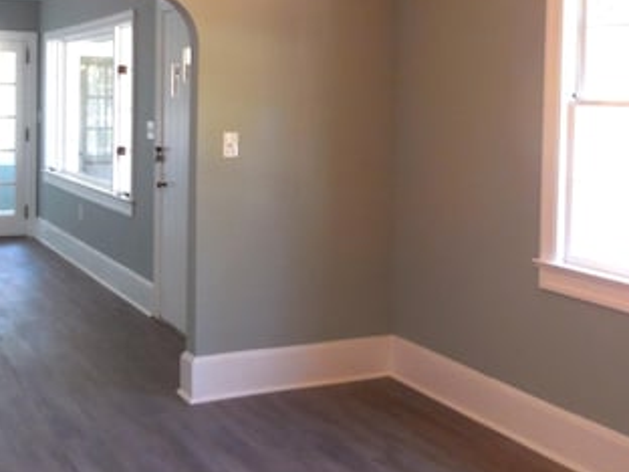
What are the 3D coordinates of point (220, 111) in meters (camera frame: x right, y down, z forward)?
(-0.46, -0.61, 4.53)

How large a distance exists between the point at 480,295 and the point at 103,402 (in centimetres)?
189

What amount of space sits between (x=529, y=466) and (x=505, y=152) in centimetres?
134

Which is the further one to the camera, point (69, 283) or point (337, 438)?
point (69, 283)

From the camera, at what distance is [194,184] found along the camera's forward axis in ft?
14.9

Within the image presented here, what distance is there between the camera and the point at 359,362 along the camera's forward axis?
504 centimetres

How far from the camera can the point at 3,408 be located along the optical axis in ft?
14.9

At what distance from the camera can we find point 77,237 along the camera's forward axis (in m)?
8.09

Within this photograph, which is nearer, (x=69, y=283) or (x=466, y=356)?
(x=466, y=356)

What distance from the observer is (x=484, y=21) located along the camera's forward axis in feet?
13.8

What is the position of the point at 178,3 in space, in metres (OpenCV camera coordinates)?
(-0.64, -1.10, 4.33)

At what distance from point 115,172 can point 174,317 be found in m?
1.60

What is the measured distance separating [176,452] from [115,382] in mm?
1029

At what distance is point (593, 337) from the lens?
12.3 ft

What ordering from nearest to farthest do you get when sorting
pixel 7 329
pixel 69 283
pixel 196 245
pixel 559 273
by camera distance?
pixel 559 273
pixel 196 245
pixel 7 329
pixel 69 283

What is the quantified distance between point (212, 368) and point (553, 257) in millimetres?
1774

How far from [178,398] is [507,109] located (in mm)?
2129

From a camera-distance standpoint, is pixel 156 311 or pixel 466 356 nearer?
pixel 466 356

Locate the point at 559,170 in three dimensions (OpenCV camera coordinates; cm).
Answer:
(102, -27, 384)

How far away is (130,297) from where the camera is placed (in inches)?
265

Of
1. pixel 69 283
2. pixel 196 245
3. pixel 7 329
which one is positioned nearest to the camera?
pixel 196 245

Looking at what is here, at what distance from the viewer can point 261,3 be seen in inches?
179

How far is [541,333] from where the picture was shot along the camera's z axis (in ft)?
13.2
